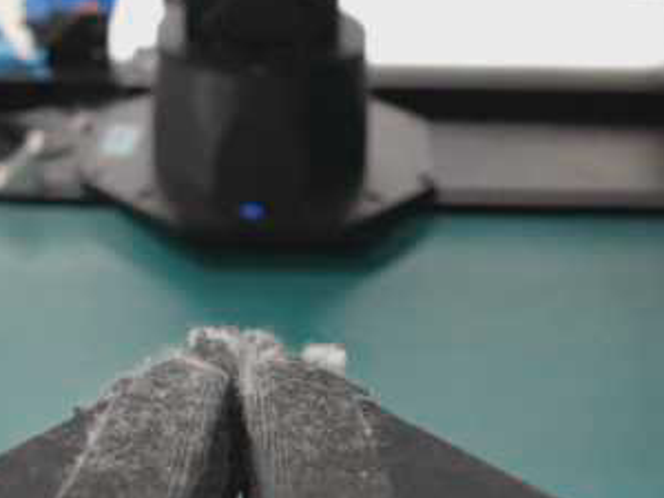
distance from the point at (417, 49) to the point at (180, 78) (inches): 15
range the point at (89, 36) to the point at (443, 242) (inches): 14
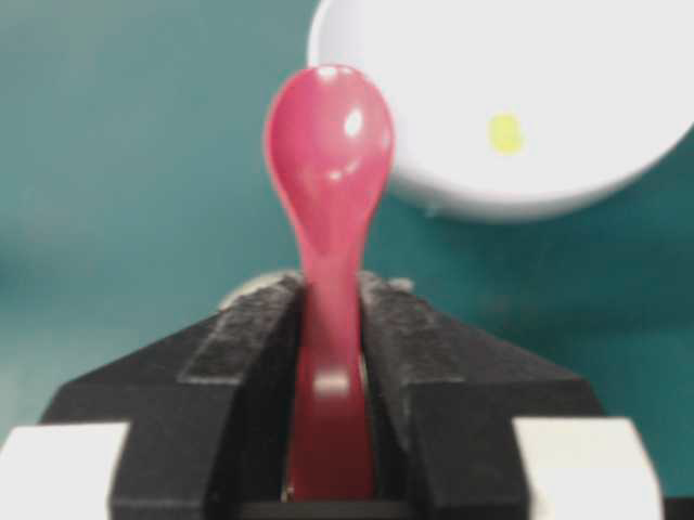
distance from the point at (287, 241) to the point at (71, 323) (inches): 4
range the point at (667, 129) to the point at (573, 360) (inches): 4
